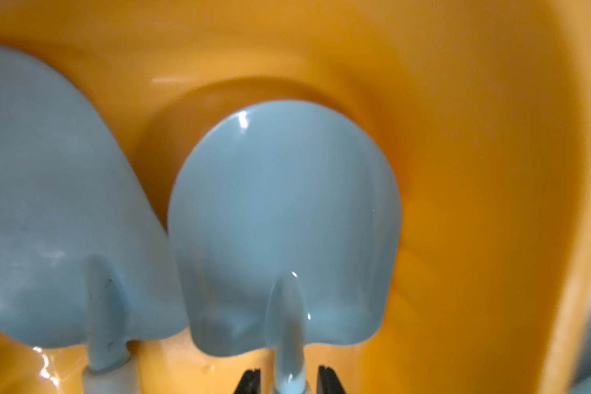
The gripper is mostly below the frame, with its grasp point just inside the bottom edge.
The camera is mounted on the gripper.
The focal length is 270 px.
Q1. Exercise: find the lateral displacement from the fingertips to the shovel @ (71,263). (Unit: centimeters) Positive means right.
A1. -7.2

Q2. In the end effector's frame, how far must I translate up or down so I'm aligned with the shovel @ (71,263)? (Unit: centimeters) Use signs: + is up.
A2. 3.9

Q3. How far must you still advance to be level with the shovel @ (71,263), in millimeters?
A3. 12

